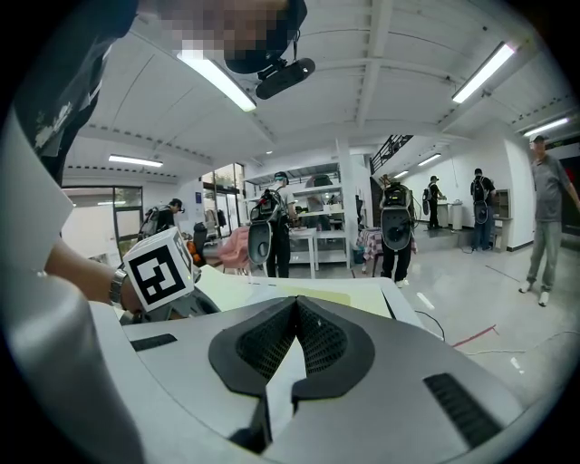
Query: What's the straight distance from point x=183, y=133 over to point x=323, y=169 (m)?
Result: Looks like 2.86 meters.
Query: Does the camera see point x=340, y=135 from a shorter distance than point x=371, y=242? Yes or no?
Result: No
Query: how far away is point x=266, y=107 from the camera in this shot
In m, please.
Result: Around 1.78 meters.
Query: Let me know the depth of point x=355, y=176. In m, please.
Result: Looks like 4.38 meters.
Query: What's the difference between how far point x=179, y=217 is and how far point x=323, y=169 is from the camera (m)?
Result: Around 1.44 meters, I think.
Query: Depth estimate for point x=183, y=133, please. In m, please.
Result: I'd say 1.85 meters.
Query: How long would a straight line from point x=179, y=217 to point x=266, y=107 be (m)?
Result: They're about 4.40 meters apart.
